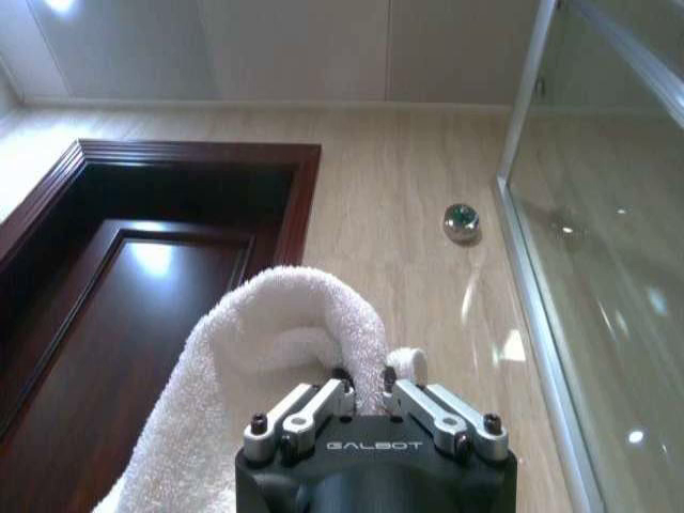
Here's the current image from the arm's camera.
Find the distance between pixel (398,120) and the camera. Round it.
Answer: 124 centimetres
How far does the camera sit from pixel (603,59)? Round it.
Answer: 58 centimetres
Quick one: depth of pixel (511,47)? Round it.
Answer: 113 centimetres
